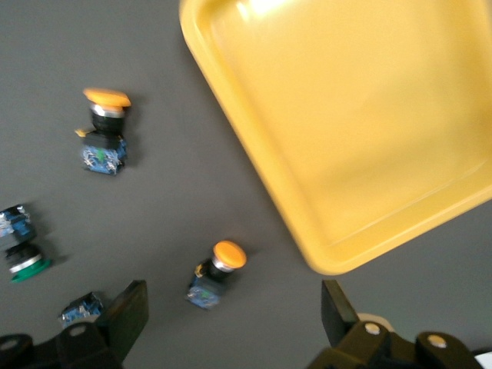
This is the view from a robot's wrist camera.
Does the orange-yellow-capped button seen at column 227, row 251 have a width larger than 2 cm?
yes
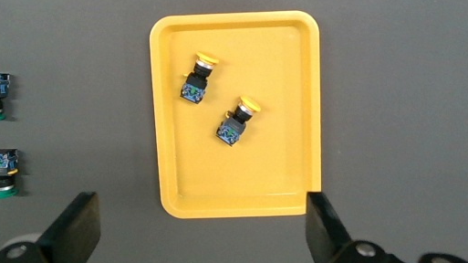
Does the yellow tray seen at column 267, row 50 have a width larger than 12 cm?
yes
